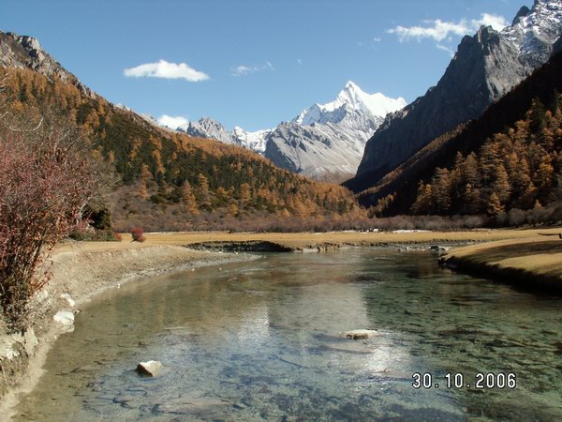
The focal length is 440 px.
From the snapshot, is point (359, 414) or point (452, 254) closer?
point (359, 414)

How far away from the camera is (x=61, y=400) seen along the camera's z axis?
12242 millimetres

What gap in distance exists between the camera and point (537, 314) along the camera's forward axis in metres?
21.7

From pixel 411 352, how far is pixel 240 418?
25.8 feet

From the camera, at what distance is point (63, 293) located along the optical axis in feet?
90.8

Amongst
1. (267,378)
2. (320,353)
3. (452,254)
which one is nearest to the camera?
(267,378)

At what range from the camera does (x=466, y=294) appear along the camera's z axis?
29.1 meters

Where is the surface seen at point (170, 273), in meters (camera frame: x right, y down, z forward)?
(-11.72, 6.64, 46.53)

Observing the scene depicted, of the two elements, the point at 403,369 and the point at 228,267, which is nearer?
the point at 403,369

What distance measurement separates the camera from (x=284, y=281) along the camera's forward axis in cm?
3912

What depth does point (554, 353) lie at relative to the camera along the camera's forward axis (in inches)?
611

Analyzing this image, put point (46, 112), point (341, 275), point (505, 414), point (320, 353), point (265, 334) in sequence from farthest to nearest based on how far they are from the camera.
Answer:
point (46, 112), point (341, 275), point (265, 334), point (320, 353), point (505, 414)

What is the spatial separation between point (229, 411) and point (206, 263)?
154ft

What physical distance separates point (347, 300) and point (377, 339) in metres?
10.2

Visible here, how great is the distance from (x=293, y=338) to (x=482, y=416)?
9.28 m

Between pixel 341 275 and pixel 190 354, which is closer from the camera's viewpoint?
pixel 190 354

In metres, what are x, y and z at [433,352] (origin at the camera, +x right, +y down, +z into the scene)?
(5.64, 5.22, 16.19)

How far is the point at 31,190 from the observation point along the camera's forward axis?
13.6 m

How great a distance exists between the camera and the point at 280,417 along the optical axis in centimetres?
1103

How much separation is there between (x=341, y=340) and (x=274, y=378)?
5.07 meters

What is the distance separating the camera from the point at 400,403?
11672 mm

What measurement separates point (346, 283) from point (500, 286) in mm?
11620

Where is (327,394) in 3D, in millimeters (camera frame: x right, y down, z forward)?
(1325, 5234, 12484)
